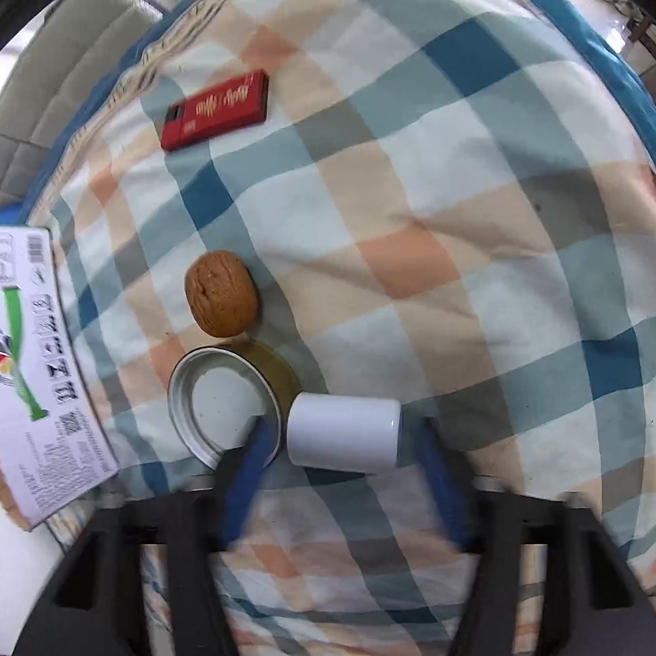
Q: With respect to the picture, does the cloth at pixel (445, 212) head down or up to reach the silver-rimmed lid?
A: down
Q: If the silver-rimmed lid were picked up and set down at the white cylinder, which way would it have moved across the image: left or right?
A: right
Q: Can you tell me if the brown walnut is right or left of the white cylinder in this shot?
A: left
Q: If the white cylinder were picked up and set down at the cloth at pixel (445, 212), which way would it have moved across the image: left or right?
A: right
Q: With the gripper fingers opening to 0.6 inches, is the white cylinder too wide to fit between them? (yes/no)
A: Yes.
Q: To get the brown walnut onto the silver-rimmed lid, is the required image direction down or up?
A: down
Q: On screen, must the brown walnut move down or up to reach the white cylinder?
A: down
